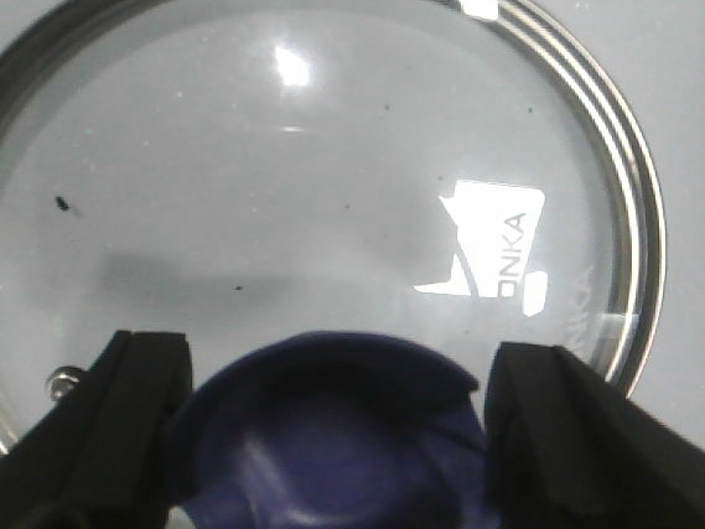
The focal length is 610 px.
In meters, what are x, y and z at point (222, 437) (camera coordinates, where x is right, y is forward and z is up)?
(-0.020, 0.096, -0.027)

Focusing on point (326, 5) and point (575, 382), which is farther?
point (326, 5)

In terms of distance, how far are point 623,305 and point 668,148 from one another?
0.135 feet

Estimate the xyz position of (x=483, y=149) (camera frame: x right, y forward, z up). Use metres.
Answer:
(0.030, 0.139, 0.026)

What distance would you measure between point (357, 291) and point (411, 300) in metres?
0.014

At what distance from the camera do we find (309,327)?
151mm

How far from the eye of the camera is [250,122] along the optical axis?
128 mm

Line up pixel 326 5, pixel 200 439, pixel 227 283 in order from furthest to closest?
pixel 227 283 → pixel 326 5 → pixel 200 439

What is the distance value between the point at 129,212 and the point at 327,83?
5.1 centimetres

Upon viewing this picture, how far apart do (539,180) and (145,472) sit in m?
0.107

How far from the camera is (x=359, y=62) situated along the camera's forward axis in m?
0.127

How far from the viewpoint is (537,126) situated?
13.8 centimetres

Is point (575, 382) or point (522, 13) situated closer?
point (575, 382)

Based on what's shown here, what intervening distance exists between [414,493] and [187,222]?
7.4 cm

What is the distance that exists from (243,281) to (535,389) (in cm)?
7.3

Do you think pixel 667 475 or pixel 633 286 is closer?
pixel 667 475

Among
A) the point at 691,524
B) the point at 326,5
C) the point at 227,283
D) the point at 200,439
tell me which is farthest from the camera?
the point at 227,283

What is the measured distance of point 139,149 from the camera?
0.126 meters

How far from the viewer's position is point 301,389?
10.0cm

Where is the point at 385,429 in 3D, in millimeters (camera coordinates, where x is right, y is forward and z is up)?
(6, 102, -27)

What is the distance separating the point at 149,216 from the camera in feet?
0.435

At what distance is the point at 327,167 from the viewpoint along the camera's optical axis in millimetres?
135

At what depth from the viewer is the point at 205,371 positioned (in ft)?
0.495
